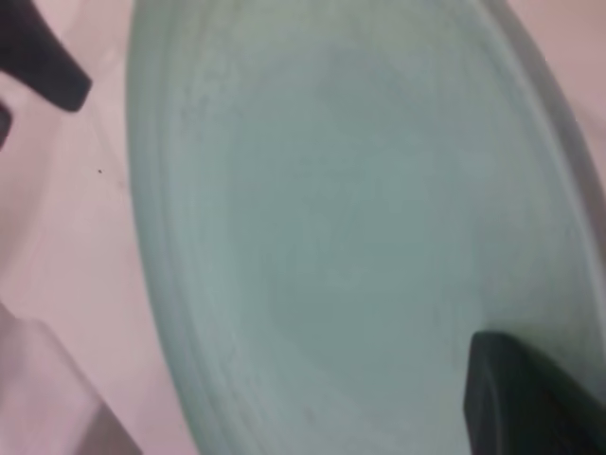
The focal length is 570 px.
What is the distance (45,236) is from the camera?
0.497 meters

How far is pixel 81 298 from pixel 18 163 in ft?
0.528

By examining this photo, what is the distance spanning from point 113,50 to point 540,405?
46.2cm

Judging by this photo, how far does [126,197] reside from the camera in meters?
0.448

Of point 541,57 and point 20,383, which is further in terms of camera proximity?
point 20,383

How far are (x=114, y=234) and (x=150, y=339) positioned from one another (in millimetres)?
91

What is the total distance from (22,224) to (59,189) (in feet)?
0.183

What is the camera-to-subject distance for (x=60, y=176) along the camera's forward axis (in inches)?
19.56

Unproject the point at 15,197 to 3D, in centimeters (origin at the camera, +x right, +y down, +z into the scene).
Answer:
(-25.7, -3.2, 52.9)

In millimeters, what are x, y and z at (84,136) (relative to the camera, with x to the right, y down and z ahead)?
(-178, -81, 485)

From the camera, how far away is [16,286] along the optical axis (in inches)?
20.05

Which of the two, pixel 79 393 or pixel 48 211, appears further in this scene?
pixel 48 211

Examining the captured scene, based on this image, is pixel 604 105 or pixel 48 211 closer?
pixel 604 105

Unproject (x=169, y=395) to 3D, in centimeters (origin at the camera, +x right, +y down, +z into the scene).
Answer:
(-8.8, 11.2, 39.7)

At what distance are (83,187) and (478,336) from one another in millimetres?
419

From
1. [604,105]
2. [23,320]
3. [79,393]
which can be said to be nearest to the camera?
[604,105]

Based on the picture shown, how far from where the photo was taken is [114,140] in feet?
1.520

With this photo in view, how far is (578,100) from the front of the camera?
276 millimetres

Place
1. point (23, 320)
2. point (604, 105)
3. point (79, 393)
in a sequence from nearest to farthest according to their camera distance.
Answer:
1. point (604, 105)
2. point (79, 393)
3. point (23, 320)

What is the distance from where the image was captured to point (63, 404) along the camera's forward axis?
452 millimetres

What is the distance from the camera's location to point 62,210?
0.489 m

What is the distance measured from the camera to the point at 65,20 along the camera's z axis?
0.519 m

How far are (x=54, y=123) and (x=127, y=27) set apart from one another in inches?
4.39
